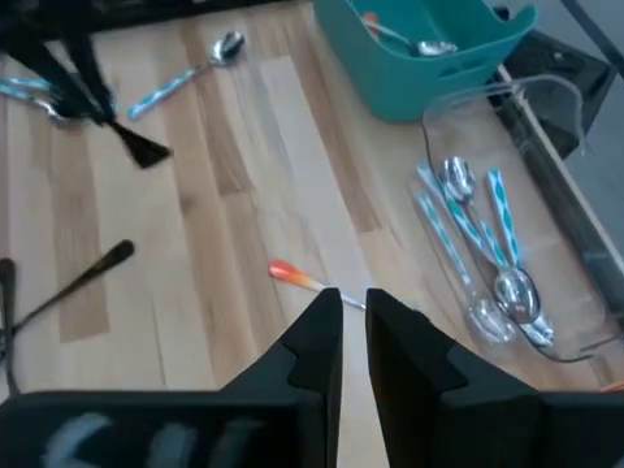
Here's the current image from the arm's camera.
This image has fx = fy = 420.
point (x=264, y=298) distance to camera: 0.419 meters
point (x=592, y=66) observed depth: 0.910 meters
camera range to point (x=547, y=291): 0.429 meters
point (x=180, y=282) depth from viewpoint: 0.423 meters
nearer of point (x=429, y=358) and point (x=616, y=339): point (x=429, y=358)
